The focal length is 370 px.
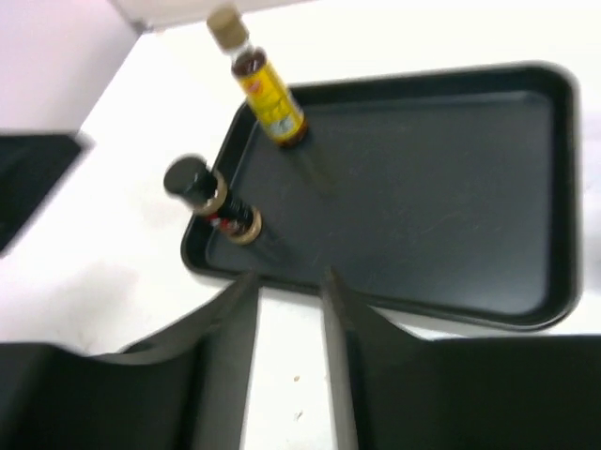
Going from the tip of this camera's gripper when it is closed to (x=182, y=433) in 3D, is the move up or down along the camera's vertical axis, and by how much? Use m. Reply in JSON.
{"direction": "down", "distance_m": 0.016}

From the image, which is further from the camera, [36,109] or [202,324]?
[36,109]

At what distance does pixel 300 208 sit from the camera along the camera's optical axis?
1.236 ft

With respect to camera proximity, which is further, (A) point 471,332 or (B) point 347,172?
(B) point 347,172

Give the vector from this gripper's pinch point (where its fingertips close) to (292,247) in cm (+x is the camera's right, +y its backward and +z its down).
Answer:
(-0.4, -21.0, 0.0)

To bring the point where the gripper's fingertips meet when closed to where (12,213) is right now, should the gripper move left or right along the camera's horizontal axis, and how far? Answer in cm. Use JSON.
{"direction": "left", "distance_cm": 15.0}

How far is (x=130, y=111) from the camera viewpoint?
1.945 feet

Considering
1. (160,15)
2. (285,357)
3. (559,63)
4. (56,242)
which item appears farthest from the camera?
(160,15)

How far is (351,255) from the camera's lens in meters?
0.332

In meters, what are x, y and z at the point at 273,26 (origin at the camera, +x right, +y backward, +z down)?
(-0.042, -0.545, -0.300)

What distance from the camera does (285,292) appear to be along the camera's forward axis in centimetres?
34.1

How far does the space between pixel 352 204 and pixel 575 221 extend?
0.175m

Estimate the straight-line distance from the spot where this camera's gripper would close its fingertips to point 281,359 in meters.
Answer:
0.190

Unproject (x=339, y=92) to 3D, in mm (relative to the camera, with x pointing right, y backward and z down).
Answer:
(41, -408, -151)

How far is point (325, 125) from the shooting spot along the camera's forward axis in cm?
41.6

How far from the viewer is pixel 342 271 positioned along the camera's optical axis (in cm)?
32.8

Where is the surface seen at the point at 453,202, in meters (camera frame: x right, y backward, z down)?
(0.131, -0.319, -0.023)

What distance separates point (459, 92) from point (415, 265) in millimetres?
184

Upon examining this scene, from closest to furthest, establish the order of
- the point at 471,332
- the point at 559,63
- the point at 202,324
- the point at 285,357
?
the point at 202,324, the point at 471,332, the point at 285,357, the point at 559,63

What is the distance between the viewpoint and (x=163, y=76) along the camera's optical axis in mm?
601

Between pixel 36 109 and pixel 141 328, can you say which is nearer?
pixel 141 328

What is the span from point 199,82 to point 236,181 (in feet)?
0.724

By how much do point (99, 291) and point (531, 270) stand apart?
17.46 inches

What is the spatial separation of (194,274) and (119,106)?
15.24 inches

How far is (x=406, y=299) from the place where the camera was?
0.295 metres

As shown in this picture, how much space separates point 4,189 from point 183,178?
12.5 cm

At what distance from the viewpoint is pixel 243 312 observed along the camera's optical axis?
0.358 feet
